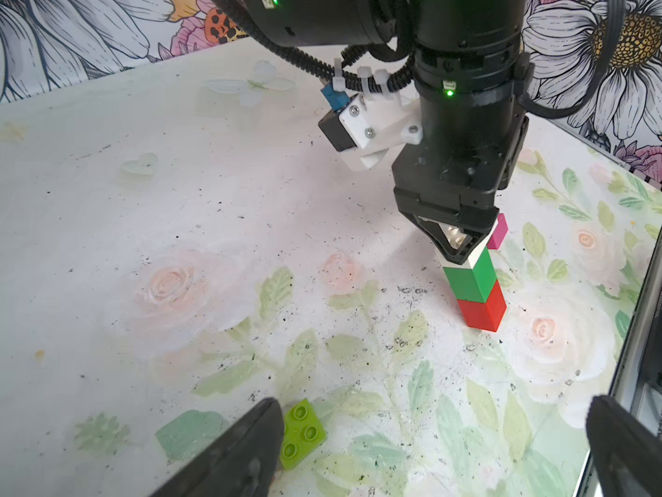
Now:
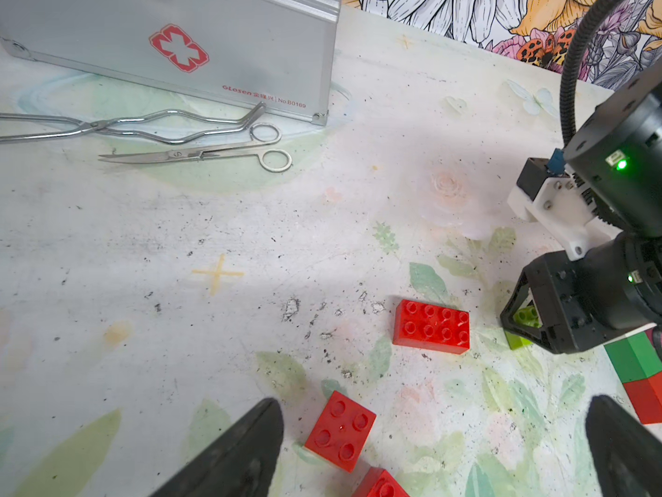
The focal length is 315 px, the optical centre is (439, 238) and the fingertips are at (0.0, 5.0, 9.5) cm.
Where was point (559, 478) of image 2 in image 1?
[441, 491]
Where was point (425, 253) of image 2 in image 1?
[174, 400]
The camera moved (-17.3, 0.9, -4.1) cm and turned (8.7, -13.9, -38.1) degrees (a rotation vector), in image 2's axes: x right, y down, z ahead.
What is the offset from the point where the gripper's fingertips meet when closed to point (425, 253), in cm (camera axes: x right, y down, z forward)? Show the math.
In image 1: (174, 400)
Lens distortion: small
With the camera's turn undone = (174, 400) rotated by (-8.7, 13.9, 38.1) degrees = (224, 270)
Shift in x = 224 − 425 = -201 px
Pixels from centre = 224 − 439 = -215 px
Depth = (focal length × move right − pixels from centre × move ahead) ÷ shift = (315 × (-17.3) − (-215) × (-4.1)) ÷ (-201) = (-5449.5 − 881.5) ÷ (-201) = -6331 ÷ (-201) = 31.5 cm
Right of the camera = (x − centre x) × depth ÷ focal length = (425 − 439) × 31.5 ÷ 315 = -1.4 cm
Down from the camera = (y − centre y) × depth ÷ focal length = (253 − 238) × 31.5 ÷ 315 = 1.5 cm
From the fingertips = (right, down, depth) − fingertips = (-1.4, 1.5, 31.5) − (0.0, 5.0, 9.5) = (-1.4, -3.5, 22.0) cm
Between the fingers? no
